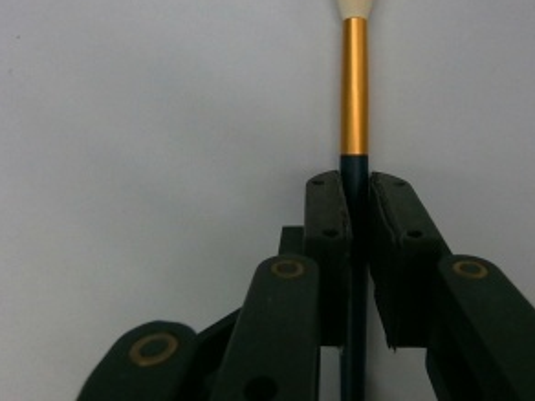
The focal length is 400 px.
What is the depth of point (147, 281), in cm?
10.8
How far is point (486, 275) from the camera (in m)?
0.063
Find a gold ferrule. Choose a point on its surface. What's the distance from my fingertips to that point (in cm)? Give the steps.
Where the fingertips would meet: at (353, 204), depth ≈ 11.2 cm
Gold ferrule: at (356, 33), depth ≈ 9.4 cm
Forward = object depth - fingertip depth = 9.4 - 11.2 = -1.8 cm
Right of the fingertips ≈ -0.1 cm
Down from the fingertips ≈ -4.1 cm
Distance = √(forward² + right² + down²) = √((-1.8)² + (-0.1)² + (-4.1)²) = 4.5 cm
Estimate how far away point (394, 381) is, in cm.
10.4
